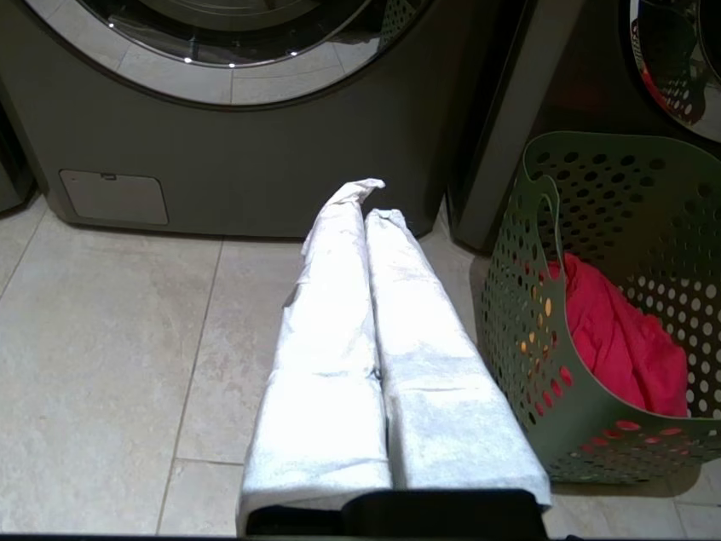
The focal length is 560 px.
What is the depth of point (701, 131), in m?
0.72
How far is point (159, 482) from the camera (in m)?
0.74
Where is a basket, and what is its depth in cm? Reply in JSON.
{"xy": [704, 303], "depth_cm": 70.4}
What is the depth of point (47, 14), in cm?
66.4
